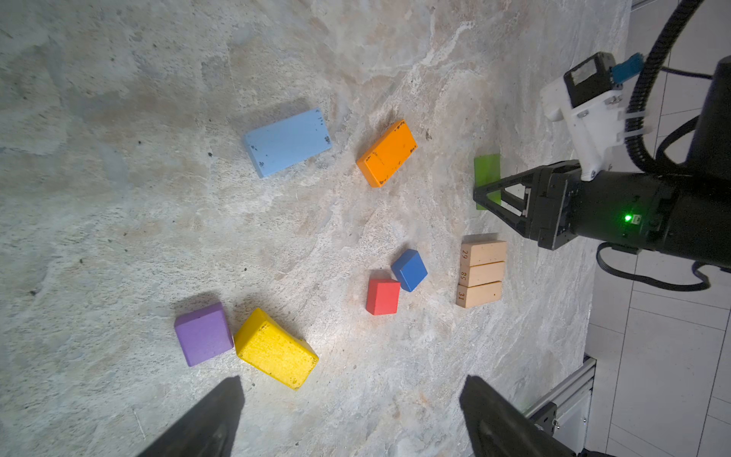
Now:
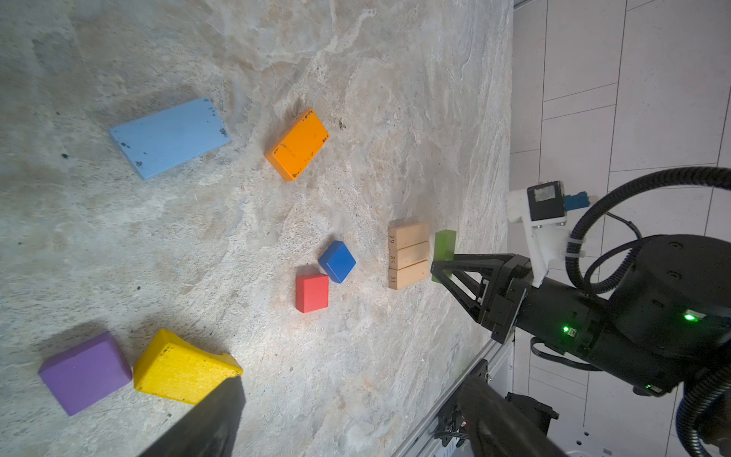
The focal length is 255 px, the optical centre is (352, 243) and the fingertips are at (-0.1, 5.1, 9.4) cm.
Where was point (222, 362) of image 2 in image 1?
[303, 347]
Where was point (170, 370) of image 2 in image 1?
[264, 345]
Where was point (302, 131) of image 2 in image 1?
[393, 140]
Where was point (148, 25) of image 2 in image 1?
[280, 47]
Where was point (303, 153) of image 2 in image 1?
[392, 162]
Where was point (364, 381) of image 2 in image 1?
[421, 395]
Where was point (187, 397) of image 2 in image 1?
[273, 372]
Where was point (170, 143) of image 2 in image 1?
[285, 148]
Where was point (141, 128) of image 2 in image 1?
[267, 134]
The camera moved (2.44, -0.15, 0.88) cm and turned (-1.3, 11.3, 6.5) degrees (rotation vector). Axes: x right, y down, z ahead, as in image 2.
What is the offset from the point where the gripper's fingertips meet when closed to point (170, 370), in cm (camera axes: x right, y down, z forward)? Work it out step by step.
Same point in image 1: (264, 345)
Lens distortion: small
With the camera's turn undone = (264, 345) rotated by (1.3, -11.3, -6.5) degrees = (217, 360)
Shift in x = 217 - 170 = 47 px
Pixels from centre = 217 - 352 = -135 px
Depth = (focal length * move right - pixels from centre * move ahead) / shift = (255 * 2.44 - (-135) * 0.88) / 47 = (622.2 - (-118.8)) / 47 = 741 / 47 = 15.8 cm
Right of the camera ≈ -11.3 cm
Down from the camera ≈ 7.3 cm
From the fingertips = (right, down, depth) - fingertips = (-11.3, 7.3, 15.8) - (-0.1, 5.1, 9.4) = (-11.2, 2.2, 6.4) cm
Between the fingers? no
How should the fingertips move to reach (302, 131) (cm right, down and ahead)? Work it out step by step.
Same point in image 1: (393, 140)
Lens distortion: small
With the camera's turn undone = (393, 140) rotated by (1.3, -11.3, -6.5) degrees = (330, 133)
Shift in x = 330 - 302 = 28 px
Pixels from centre = 330 - 352 = -22 px
Depth = (focal length * move right - pixels from centre * move ahead) / shift = (255 * 2.44 - (-22) * 0.88) / 28 = (622.2 - (-19.36)) / 28 = 641.56 / 28 = 22.9 cm
Right of the camera ≈ -4.5 cm
Down from the camera ≈ -9.4 cm
From the fingertips = (right, down, depth) - fingertips = (-4.5, -9.4, 22.9) - (-0.1, 5.1, 9.4) = (-4.4, -14.5, 13.5) cm
Between the fingers? no
